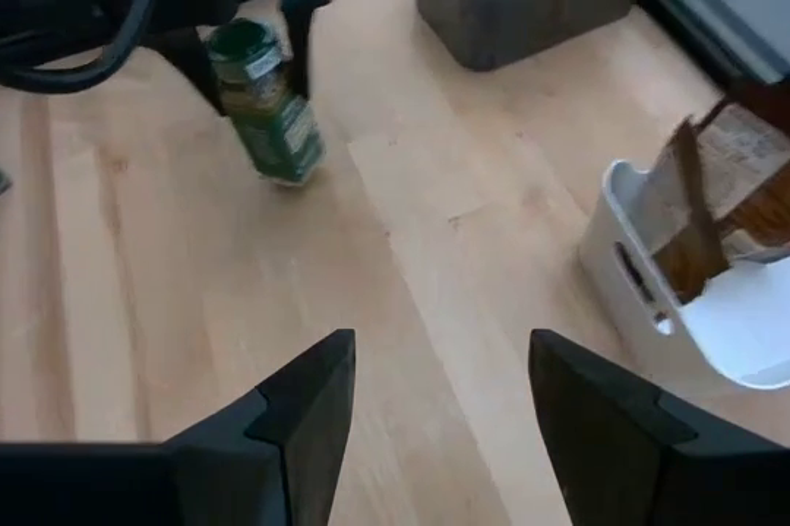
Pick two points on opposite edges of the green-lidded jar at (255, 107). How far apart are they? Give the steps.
Real size: about 4.4 cm
Edge pixels: (231, 119), (291, 91)
Size in pixels = sqrt((291 - 231)^2 + (119 - 91)^2) = 66 px
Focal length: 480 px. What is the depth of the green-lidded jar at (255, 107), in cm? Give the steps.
Distance from the camera = focal length * real size / size in pixels = 480 * 4.4 / 66 = 32.0 cm
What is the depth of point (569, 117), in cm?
38.7
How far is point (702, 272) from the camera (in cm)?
21.7
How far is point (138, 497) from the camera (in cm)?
3.7
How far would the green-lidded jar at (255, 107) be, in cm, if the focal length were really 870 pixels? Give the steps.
Distance from the camera = focal length * real size / size in pixels = 870 * 4.4 / 66 = 58.0 cm
